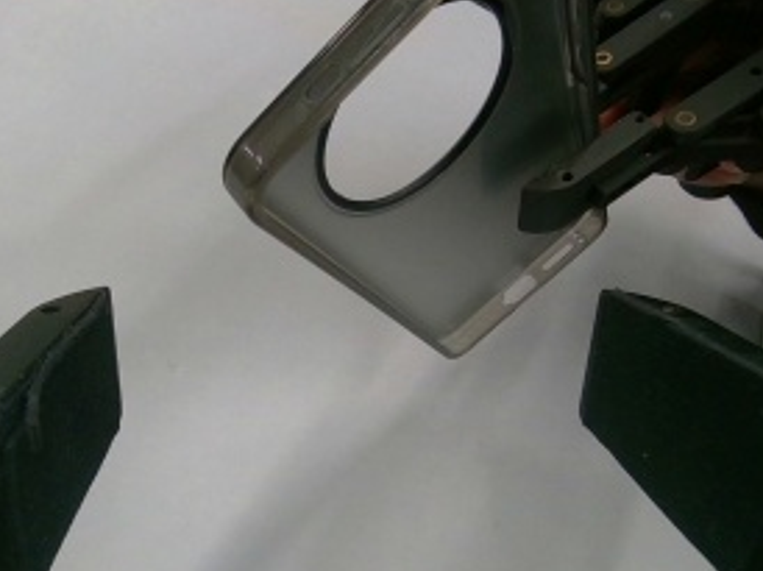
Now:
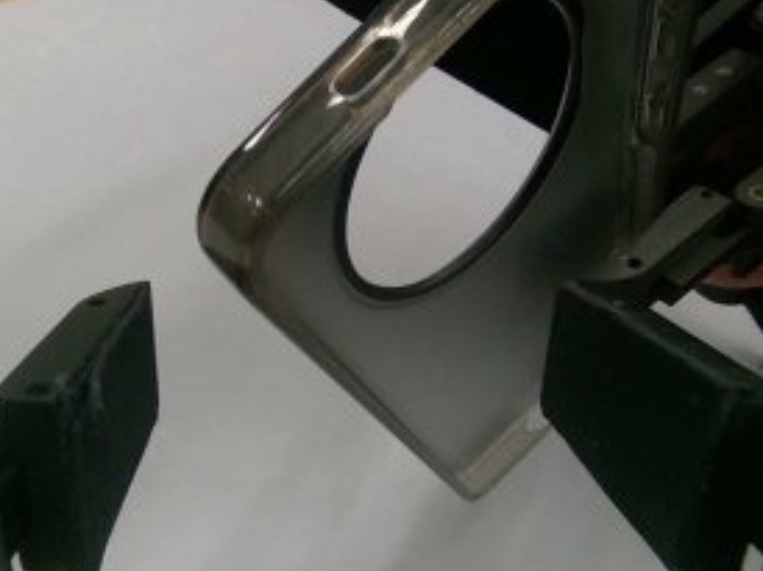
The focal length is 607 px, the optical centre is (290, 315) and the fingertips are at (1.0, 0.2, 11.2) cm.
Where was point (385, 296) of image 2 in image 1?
[365, 207]
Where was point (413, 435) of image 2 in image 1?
[400, 315]
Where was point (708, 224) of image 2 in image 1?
[634, 145]
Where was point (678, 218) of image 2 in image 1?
[611, 139]
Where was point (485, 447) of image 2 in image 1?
[469, 316]
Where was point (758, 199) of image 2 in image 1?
[682, 123]
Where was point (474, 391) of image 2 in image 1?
[455, 272]
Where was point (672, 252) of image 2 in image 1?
[599, 168]
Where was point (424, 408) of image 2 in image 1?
[409, 289]
